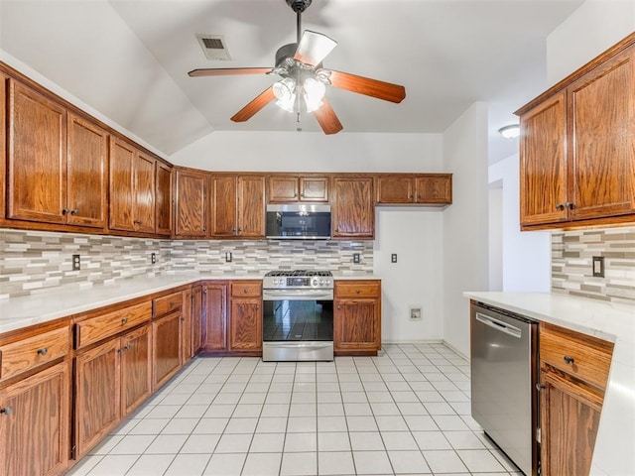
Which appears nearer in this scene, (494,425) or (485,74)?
(494,425)

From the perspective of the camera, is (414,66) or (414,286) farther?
(414,286)

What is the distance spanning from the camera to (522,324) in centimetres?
148

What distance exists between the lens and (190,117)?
10.4ft

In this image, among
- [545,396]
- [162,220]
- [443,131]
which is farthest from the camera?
[443,131]

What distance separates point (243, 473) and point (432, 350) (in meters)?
2.53

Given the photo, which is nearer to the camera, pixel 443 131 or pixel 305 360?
pixel 305 360

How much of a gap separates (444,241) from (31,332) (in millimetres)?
3716

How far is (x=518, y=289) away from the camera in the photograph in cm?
504

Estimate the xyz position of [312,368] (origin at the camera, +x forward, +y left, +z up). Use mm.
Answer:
(2938, 54, -1287)

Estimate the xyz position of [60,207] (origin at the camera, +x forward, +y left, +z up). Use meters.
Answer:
(1.78, 1.54, 0.18)

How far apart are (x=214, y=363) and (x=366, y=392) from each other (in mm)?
1572

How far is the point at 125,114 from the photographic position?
261 cm

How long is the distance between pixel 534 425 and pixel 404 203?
2.46 meters

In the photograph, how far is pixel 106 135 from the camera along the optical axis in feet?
7.23

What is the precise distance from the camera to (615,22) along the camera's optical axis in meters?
1.61

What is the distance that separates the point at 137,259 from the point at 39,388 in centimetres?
193

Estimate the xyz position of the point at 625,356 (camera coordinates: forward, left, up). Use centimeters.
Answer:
(85, -88, -34)

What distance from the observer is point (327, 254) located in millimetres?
3717

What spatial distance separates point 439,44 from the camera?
214 cm

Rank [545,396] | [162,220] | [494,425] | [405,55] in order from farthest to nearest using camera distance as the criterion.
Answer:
1. [162,220]
2. [405,55]
3. [494,425]
4. [545,396]

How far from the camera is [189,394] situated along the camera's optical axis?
242 centimetres

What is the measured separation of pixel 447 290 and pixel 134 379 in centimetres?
321
